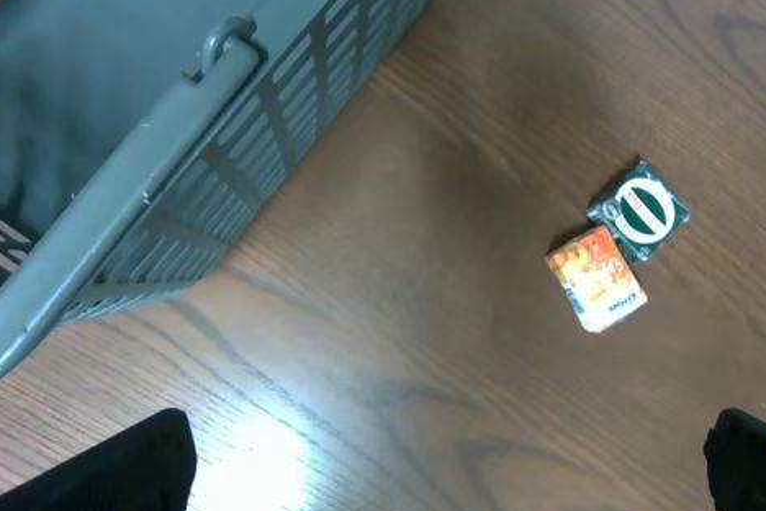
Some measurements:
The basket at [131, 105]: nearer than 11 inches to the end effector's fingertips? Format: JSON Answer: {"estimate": false}
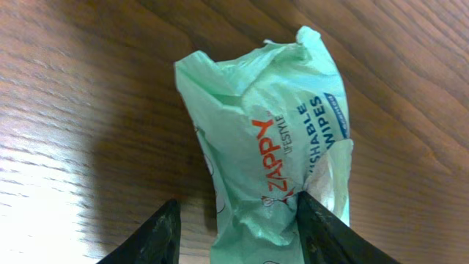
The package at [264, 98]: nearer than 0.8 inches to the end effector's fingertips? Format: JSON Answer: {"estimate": false}
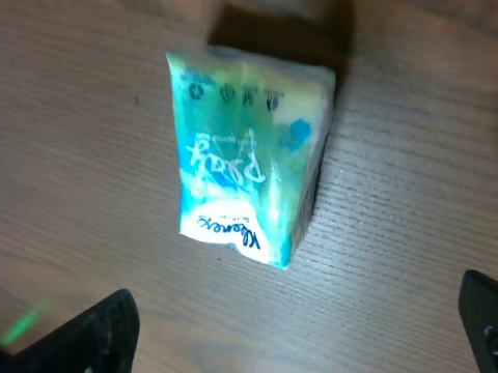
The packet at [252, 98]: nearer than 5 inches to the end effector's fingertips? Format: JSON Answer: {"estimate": true}
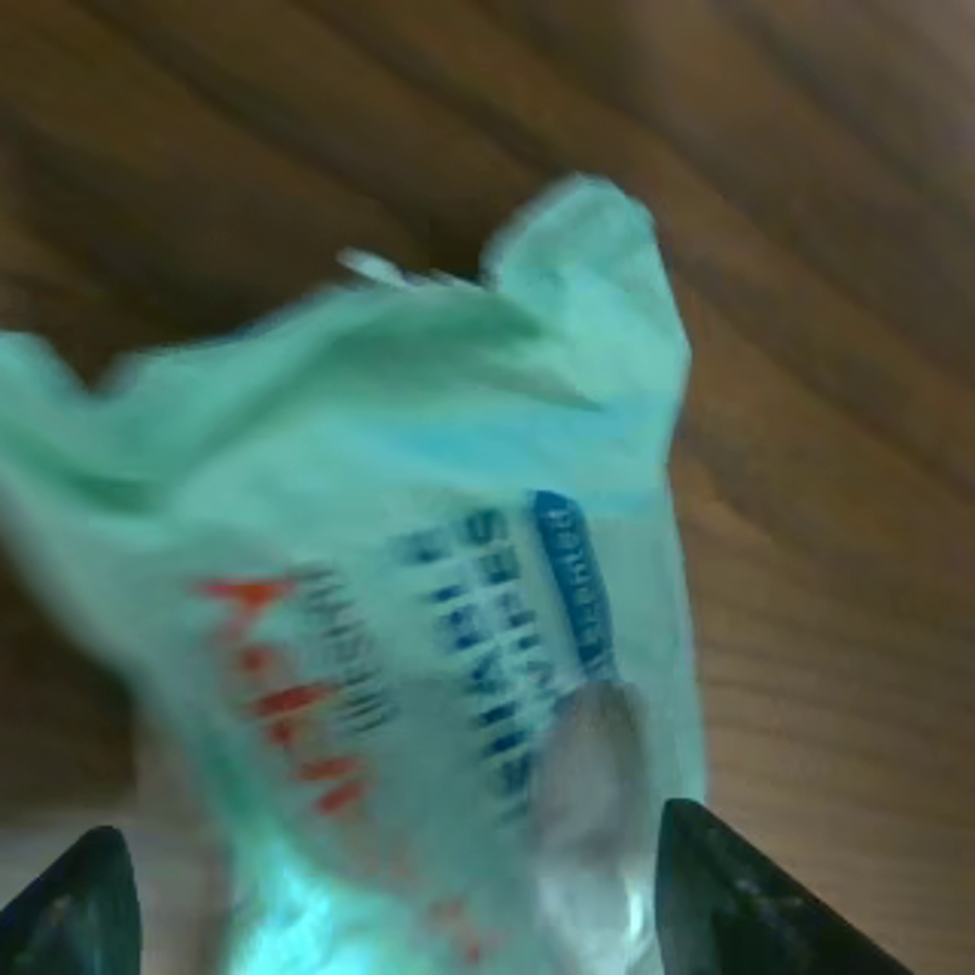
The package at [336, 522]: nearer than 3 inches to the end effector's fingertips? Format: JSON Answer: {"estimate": true}
